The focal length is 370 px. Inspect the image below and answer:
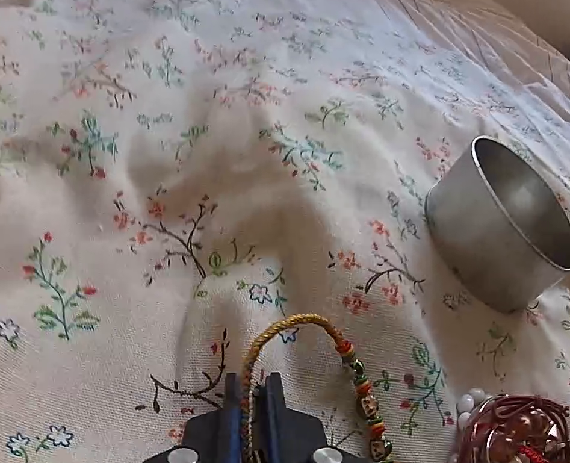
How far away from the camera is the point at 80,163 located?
6.78 inches

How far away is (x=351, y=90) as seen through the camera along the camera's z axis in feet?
0.900

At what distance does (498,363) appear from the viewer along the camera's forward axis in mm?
164

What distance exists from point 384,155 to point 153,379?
0.179 metres

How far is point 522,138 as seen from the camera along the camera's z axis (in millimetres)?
332

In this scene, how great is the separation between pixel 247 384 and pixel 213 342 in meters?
0.027

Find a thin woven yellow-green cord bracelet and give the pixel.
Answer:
[279, 325]

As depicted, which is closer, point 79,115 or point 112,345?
point 112,345

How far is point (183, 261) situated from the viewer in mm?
169

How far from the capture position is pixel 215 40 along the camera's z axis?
31.9cm

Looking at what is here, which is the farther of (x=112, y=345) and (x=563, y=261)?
(x=563, y=261)

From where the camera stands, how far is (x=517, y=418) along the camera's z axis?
4.51 inches

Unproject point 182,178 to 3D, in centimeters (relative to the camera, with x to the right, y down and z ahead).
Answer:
(-5.4, -2.9, 19.3)

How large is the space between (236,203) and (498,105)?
0.381 meters

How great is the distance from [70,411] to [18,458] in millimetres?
27

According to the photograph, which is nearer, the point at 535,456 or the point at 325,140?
the point at 535,456

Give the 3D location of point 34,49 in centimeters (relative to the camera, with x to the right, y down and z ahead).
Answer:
(-20.0, -16.6, 23.3)

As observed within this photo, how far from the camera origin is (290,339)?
0.139 m
